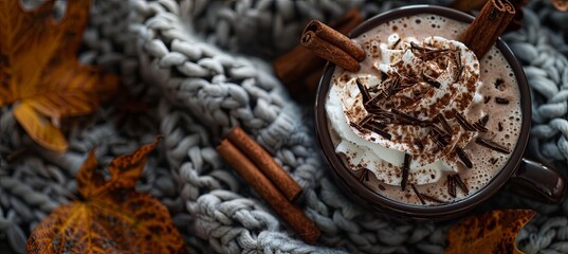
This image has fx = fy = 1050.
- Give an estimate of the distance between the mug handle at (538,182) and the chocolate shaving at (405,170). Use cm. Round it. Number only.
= 6
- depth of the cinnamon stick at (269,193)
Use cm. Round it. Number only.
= 51
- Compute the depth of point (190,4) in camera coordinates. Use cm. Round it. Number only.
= 55
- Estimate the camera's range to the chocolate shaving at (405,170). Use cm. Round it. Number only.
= 48
